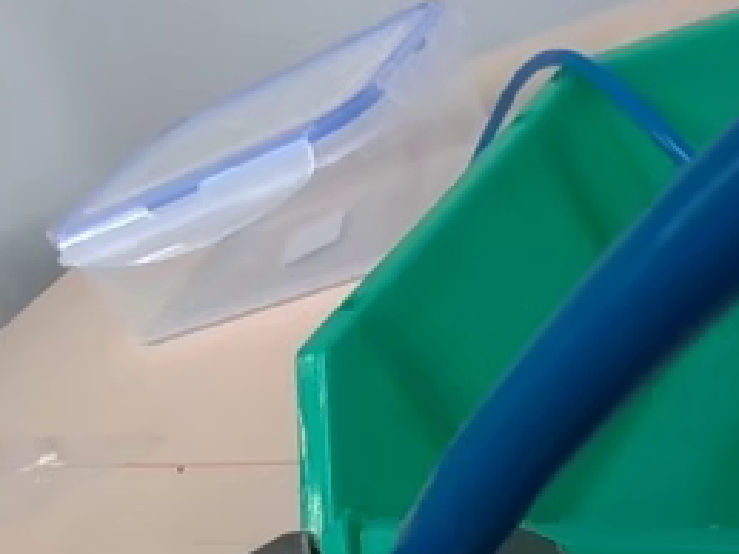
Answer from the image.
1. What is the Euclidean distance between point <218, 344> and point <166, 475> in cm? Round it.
11 centimeters
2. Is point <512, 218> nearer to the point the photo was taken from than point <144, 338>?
yes
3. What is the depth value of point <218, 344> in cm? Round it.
52 centimeters
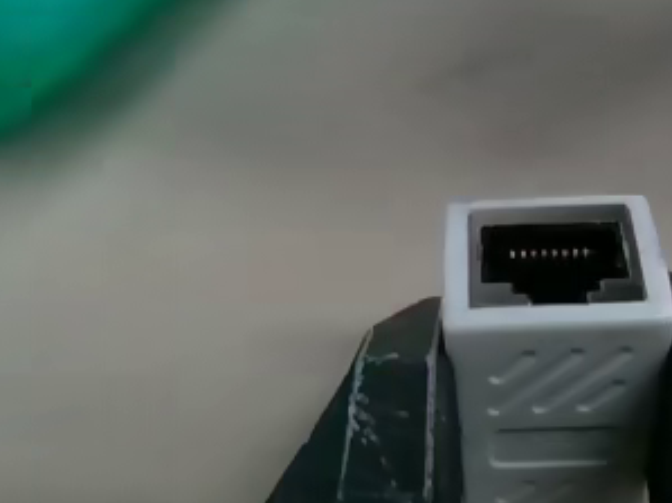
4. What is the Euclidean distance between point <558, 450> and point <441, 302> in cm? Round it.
2 centimeters
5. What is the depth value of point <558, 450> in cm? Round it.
9 centimeters
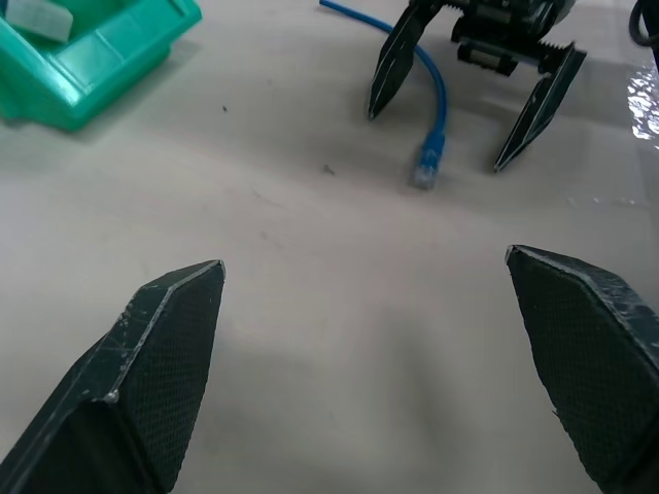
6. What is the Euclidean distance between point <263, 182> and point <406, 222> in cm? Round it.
7 centimeters
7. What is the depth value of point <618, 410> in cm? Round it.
6 centimeters
